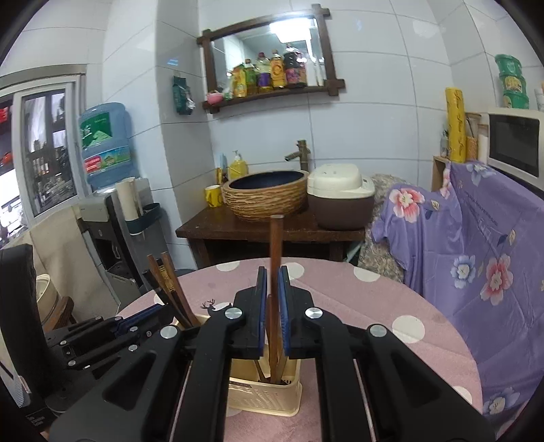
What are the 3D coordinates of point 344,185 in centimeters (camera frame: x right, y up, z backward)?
(22.2, 10.5, -60.4)

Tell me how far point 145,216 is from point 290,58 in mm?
976

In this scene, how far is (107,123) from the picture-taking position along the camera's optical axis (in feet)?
2.053

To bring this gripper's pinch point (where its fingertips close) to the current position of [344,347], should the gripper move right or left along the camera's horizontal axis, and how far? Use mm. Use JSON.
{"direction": "right", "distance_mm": 23}

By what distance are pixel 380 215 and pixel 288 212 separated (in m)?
0.350

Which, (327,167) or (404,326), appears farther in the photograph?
(327,167)

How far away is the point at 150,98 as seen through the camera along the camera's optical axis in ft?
2.333

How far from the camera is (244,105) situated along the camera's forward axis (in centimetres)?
102.3

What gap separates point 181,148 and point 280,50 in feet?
2.452

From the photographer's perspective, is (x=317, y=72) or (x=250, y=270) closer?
(x=250, y=270)

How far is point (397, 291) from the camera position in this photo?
0.378 meters

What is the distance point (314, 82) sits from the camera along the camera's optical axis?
2.695 ft

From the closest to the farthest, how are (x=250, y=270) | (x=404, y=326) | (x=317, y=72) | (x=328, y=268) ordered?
(x=404, y=326)
(x=328, y=268)
(x=250, y=270)
(x=317, y=72)

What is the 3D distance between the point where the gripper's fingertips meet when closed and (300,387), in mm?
237

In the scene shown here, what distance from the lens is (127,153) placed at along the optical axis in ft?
2.569

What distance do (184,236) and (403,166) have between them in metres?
1.153

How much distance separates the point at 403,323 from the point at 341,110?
3.204ft

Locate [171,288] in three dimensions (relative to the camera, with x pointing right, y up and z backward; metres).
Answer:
(-0.112, -0.078, -0.208)

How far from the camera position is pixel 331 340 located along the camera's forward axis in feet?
0.202

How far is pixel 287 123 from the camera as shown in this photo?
39.97 inches

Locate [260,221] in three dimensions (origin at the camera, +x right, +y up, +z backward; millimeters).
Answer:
(-43, -6, -817)

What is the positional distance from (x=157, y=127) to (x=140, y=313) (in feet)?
2.891

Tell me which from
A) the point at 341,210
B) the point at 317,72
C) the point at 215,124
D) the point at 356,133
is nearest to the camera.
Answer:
the point at 341,210

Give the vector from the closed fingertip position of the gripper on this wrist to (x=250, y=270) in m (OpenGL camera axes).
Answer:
(-0.056, -0.098, -0.412)

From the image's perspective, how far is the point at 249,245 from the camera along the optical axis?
1.136 metres

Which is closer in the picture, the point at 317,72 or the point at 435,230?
the point at 435,230

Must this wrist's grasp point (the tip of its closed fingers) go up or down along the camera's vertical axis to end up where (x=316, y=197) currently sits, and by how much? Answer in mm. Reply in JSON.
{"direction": "up", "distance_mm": 107}
